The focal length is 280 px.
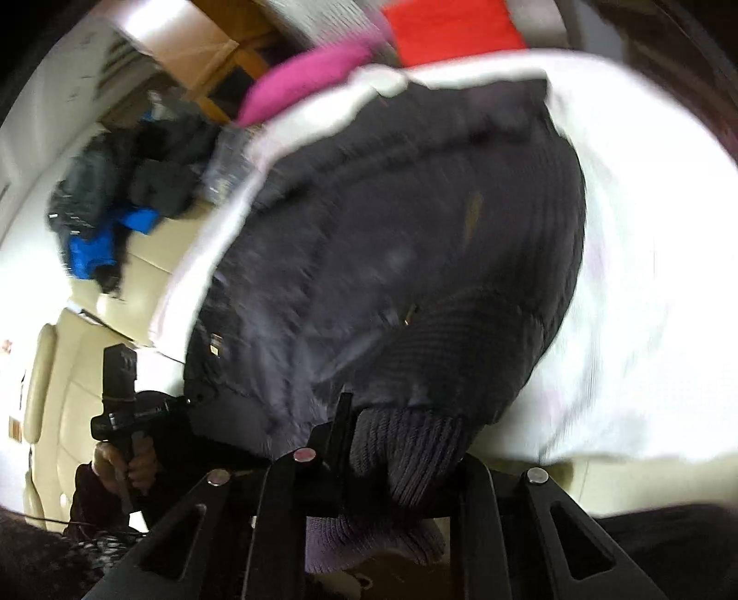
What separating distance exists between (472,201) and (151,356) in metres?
0.847

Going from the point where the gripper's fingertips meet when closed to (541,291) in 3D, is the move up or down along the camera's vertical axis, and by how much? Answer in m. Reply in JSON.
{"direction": "up", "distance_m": 0.054}

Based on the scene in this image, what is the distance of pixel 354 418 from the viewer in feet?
0.305

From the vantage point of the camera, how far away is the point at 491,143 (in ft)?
0.684

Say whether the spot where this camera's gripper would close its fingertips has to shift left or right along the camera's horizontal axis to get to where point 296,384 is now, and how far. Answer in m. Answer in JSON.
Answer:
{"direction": "left", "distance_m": 0.069}

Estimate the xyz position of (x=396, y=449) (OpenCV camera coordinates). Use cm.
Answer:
(0.7, 3.6, 7.7)

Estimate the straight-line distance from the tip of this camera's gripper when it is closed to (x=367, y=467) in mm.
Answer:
54

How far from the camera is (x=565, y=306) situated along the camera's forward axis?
142 millimetres

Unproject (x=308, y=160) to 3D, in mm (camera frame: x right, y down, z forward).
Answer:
(-94, -236, 353)

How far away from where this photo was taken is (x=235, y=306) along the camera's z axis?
330 mm

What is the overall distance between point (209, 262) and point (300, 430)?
17.34 inches

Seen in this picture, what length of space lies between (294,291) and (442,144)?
0.210 metres

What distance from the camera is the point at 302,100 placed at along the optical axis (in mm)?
615

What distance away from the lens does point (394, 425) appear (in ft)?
0.267

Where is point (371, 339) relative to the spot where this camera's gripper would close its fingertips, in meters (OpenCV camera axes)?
(-0.003, -0.026, 0.066)

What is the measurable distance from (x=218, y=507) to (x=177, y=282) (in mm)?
799

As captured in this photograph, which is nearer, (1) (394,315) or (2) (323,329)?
(1) (394,315)

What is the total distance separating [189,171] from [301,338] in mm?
838

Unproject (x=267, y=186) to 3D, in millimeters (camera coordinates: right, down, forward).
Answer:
(-171, -222, 395)

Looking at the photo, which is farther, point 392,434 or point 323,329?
point 323,329

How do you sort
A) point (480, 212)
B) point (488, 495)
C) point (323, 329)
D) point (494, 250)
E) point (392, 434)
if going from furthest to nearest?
point (323, 329)
point (480, 212)
point (494, 250)
point (392, 434)
point (488, 495)

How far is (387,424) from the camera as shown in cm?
8.2

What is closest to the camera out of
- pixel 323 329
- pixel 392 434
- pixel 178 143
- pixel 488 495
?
pixel 488 495

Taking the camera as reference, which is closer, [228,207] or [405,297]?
[405,297]

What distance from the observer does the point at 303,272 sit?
0.859ft

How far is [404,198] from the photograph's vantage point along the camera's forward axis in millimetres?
229

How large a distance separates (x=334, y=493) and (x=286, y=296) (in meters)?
0.226
